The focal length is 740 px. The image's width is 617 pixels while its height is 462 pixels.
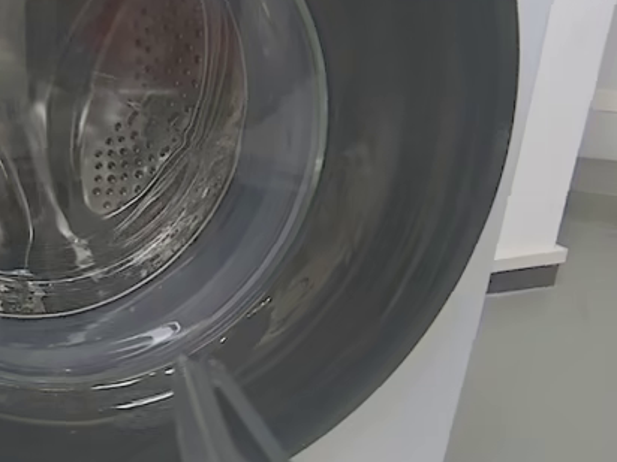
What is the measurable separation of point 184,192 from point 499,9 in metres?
0.202

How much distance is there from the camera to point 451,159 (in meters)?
0.476

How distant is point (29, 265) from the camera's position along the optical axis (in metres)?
0.474

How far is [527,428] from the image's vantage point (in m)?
1.061

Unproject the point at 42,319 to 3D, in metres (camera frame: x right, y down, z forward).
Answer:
(-0.179, 0.058, 0.487)

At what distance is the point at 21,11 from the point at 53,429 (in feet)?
0.841

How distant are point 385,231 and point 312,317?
68 millimetres

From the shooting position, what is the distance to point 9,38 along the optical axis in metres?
0.410

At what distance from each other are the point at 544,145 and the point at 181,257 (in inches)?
38.76

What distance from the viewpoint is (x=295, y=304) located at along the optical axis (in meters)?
0.488

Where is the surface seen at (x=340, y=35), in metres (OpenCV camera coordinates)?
(0.014, -0.105, 0.440)

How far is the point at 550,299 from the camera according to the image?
143.7 centimetres

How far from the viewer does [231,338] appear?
1.598 feet

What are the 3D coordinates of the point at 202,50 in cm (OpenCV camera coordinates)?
(-6.4, -11.0, 46.5)

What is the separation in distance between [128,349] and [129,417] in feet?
0.175

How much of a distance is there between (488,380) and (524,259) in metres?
0.328

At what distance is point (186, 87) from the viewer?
18.67 inches

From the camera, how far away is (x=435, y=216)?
48.6cm
